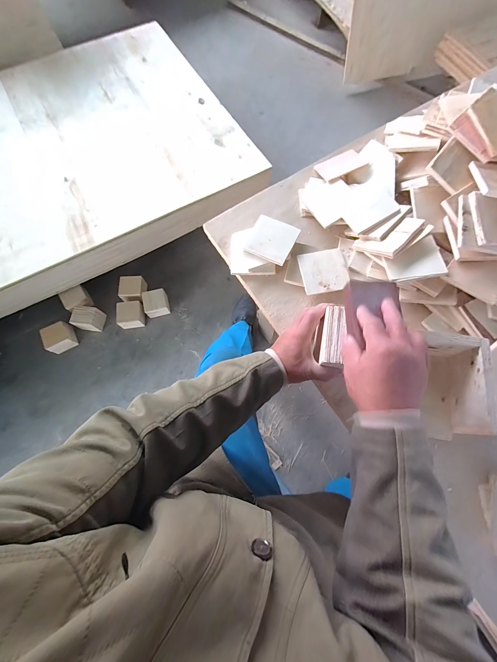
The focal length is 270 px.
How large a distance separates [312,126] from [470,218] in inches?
58.94

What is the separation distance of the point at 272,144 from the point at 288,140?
0.11 meters

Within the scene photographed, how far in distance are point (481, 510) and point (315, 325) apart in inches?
15.26

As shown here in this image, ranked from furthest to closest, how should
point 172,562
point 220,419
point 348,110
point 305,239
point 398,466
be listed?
1. point 348,110
2. point 305,239
3. point 220,419
4. point 398,466
5. point 172,562

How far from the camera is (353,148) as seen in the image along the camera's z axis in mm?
645

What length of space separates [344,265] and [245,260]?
0.669ft

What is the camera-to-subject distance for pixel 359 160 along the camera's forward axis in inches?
23.80

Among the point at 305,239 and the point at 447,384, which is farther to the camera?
the point at 305,239

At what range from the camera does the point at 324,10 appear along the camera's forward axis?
1.84m

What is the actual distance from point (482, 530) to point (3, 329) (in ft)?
5.28

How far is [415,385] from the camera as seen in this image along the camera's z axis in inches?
12.76

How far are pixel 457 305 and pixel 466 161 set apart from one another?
26.2 centimetres

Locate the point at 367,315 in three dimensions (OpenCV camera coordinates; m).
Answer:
(0.164, -0.022, 0.374)

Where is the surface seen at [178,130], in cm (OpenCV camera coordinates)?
(-33.5, -95.9, 129.6)

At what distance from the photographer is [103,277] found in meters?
1.23

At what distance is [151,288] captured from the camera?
1259 mm

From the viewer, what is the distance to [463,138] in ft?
1.59

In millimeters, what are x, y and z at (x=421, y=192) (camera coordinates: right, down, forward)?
(335, -269, 527)

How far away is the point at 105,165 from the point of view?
4.107ft

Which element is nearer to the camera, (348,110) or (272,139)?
(272,139)

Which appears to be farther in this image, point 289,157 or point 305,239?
point 289,157

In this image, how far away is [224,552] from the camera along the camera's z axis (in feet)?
0.76

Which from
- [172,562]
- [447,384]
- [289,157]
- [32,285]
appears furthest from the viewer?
[289,157]
